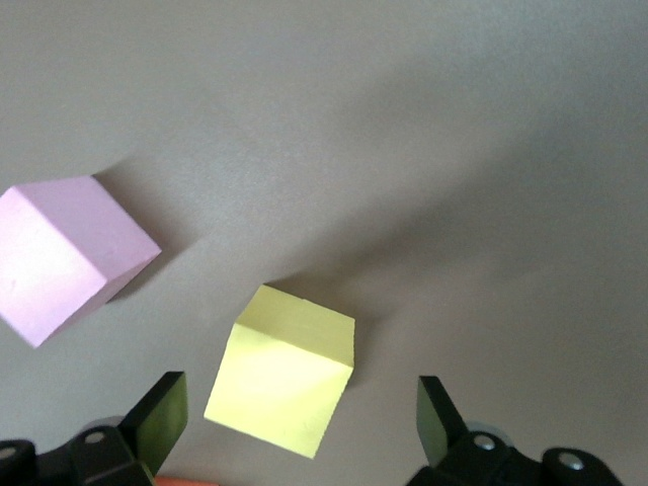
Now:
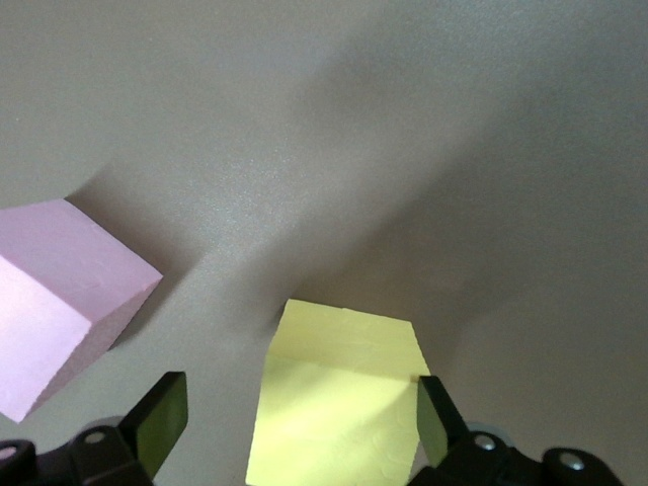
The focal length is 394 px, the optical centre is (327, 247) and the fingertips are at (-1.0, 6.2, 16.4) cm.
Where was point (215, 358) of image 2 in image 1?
[192, 324]
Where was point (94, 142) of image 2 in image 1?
[123, 135]
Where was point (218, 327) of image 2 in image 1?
[199, 299]
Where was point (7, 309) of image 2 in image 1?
[44, 260]
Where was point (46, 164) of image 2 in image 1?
[81, 146]
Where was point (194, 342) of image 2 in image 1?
[178, 308]
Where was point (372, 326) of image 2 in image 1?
[322, 317]
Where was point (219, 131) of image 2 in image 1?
[225, 145]
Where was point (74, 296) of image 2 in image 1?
[96, 258]
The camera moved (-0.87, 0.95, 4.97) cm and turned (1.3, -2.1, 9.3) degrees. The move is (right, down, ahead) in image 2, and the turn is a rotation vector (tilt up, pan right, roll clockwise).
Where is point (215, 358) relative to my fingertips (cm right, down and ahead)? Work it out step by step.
Same point in image 1: (192, 324)
Lens distortion: small
Without the rotation = (192, 324) rotated by (-1.3, 2.1, -9.3) degrees = (222, 352)
Parallax in x = 222 - 215 = 7 px, too small to triangulate
Depth: about 21.2 cm
Right of the camera = (x - centre x) * depth / focal length = (215 - 327) * 21.2 / 394 = -6.0 cm
Down from the camera = (y - centre y) * depth / focal length = (358 - 247) * 21.2 / 394 = 6.0 cm
Offset = (right, down, depth) - fingertips = (-6.0, 6.0, 21.2) - (-1.0, 6.2, 16.4) = (-5.0, -0.2, 4.8) cm
Between the fingers? no
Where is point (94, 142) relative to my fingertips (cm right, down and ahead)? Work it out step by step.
Same point in image 1: (123, 135)
Lens distortion: small
Without the rotation = (123, 135) rotated by (-1.3, 2.1, -9.3) degrees = (128, 179)
Parallax in y = 179 - 142 = 37 px
Pixels from centre = 179 - 247 = -68 px
Depth = (focal length * move down - pixels from centre * move ahead) / parallax = (394 * 0.95 - (-68) * 4.97) / 37 = (374.3 - (-337.96)) / 37 = 712.26 / 37 = 19.3 cm
Right of the camera: about -11.6 cm
Down from the camera: about -5.2 cm
Offset = (right, down, depth) - fingertips = (-11.6, -5.2, 19.3) - (-1.0, 6.2, 16.4) = (-10.6, -11.4, 2.9) cm
Between the fingers? no
